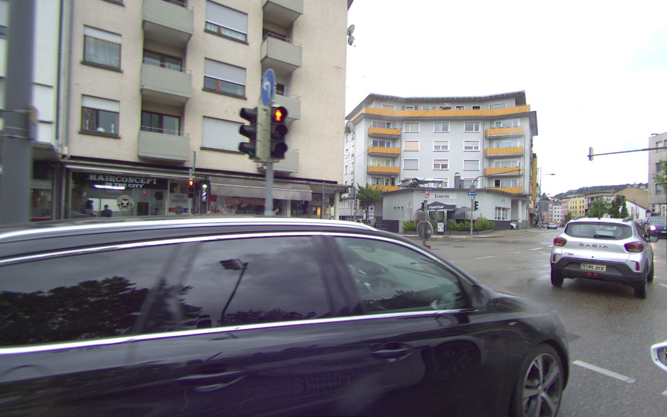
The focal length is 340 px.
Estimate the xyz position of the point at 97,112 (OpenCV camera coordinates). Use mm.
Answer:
(-13084, -5209, 18725)

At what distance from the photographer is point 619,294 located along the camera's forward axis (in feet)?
20.5

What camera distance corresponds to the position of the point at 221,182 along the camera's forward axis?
17.1 metres

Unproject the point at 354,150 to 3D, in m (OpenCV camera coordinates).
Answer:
(2.96, -9.39, 55.65)

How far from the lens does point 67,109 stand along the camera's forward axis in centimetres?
1427

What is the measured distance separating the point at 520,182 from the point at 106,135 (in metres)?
50.4

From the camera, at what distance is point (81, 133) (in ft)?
47.7

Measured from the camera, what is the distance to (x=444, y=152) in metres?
52.3

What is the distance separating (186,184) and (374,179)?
3962cm

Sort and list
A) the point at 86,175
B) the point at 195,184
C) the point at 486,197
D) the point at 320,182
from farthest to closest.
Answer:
the point at 486,197 > the point at 320,182 > the point at 195,184 > the point at 86,175

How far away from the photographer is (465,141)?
52098mm

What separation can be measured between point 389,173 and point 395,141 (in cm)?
493

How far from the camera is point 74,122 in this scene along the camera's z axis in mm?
14406

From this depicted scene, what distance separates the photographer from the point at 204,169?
1736 cm

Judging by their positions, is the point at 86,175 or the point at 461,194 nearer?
the point at 86,175

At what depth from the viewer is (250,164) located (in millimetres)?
18661

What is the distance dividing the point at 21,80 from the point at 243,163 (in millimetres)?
14451

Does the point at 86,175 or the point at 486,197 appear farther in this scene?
the point at 486,197

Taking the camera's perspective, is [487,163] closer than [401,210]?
No

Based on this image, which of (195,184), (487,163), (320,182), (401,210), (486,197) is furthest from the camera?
(487,163)

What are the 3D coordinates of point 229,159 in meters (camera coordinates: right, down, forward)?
(-5.61, -2.62, 18.02)

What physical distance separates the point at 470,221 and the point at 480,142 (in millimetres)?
23588

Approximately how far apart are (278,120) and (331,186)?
16.2m
